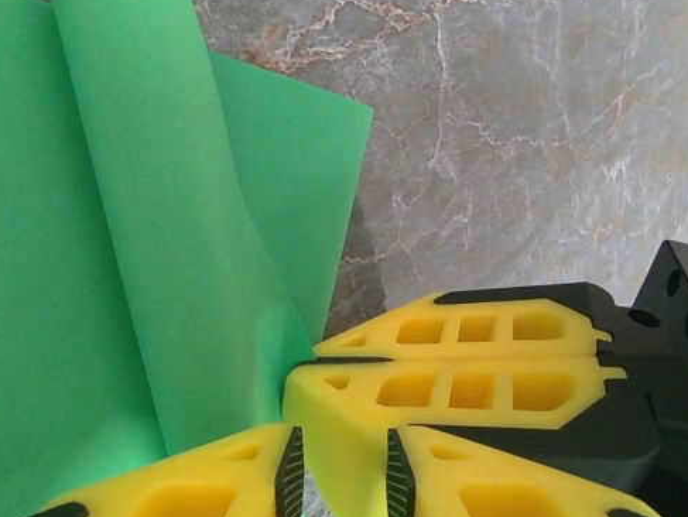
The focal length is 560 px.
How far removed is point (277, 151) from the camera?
0.368 ft

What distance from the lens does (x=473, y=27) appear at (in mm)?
155

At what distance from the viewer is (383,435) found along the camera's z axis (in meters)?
0.097

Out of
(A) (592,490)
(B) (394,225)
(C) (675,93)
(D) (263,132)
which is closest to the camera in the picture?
(A) (592,490)

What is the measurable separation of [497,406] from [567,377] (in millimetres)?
14

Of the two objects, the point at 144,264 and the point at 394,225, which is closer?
the point at 144,264

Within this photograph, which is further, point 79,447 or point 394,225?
point 394,225

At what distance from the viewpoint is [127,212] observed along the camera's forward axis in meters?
0.085

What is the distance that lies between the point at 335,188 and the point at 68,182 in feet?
0.190

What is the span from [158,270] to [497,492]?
59 millimetres

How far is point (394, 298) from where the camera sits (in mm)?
151

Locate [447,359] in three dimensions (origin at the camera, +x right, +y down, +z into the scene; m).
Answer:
(0.021, 0.020, 0.112)

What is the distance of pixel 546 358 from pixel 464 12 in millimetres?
97

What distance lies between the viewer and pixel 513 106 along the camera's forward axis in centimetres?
17.8

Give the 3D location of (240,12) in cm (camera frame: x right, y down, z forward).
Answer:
(-1.9, -4.6, 10.1)

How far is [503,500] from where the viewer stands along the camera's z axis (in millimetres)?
72

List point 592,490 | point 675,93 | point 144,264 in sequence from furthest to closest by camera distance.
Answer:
point 675,93
point 144,264
point 592,490

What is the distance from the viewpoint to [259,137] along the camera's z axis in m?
0.109

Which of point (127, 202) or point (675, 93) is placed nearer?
point (127, 202)

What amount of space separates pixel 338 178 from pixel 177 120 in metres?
0.049

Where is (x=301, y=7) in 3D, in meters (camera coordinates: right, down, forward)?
(-0.009, -0.051, 0.111)

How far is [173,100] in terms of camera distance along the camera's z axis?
83mm

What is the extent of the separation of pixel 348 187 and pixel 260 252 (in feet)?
0.097
